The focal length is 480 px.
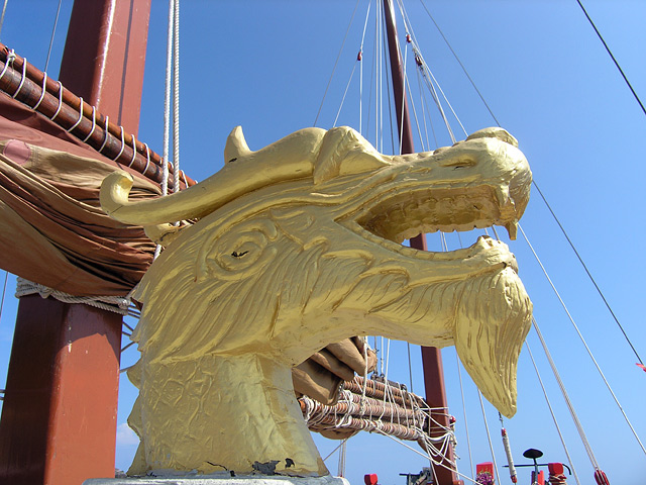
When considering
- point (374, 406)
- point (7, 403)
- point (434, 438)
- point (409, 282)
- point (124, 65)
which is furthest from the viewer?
point (434, 438)

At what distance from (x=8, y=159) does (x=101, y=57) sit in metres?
0.79

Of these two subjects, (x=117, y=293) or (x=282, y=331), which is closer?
(x=282, y=331)

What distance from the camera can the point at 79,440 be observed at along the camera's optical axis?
1.12 metres

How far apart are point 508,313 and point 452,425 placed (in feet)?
15.2

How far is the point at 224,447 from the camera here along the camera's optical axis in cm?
52

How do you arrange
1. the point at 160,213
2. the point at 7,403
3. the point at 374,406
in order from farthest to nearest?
the point at 374,406, the point at 7,403, the point at 160,213

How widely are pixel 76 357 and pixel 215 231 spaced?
780 millimetres

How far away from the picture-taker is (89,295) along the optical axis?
1.17 meters

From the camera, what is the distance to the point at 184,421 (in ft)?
1.77

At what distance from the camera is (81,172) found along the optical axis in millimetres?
1060

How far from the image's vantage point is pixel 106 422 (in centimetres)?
120

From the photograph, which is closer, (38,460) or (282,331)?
(282,331)

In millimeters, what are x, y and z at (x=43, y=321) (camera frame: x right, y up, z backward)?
(-696, -198, -1193)

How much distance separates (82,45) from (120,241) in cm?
89

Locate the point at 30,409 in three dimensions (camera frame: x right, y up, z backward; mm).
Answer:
(-677, -387, -1108)

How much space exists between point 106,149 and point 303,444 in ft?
3.26

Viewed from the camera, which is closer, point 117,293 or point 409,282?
point 409,282

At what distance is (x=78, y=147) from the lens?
1146 mm

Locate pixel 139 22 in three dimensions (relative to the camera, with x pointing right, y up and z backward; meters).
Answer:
(-0.68, 0.82, -1.78)

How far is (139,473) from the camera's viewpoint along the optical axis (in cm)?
56

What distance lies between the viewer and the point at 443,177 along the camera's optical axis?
0.56 metres

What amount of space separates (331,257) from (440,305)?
0.44 ft
